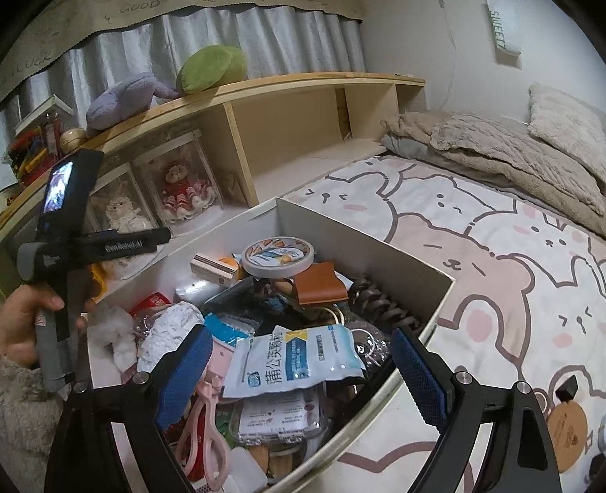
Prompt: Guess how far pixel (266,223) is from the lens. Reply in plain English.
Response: Pixel (266,223) sits about 34.6 centimeters away.

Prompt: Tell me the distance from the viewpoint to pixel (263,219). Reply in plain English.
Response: That's 34.0 centimeters.

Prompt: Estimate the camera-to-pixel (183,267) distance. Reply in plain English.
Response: Estimated at 27.9 centimeters.

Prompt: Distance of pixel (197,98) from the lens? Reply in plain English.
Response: Maybe 35.5 centimeters.

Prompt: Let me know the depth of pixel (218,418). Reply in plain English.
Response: Roughly 14.3 centimeters from the viewpoint.

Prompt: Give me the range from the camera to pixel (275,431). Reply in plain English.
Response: 12.4 centimeters.

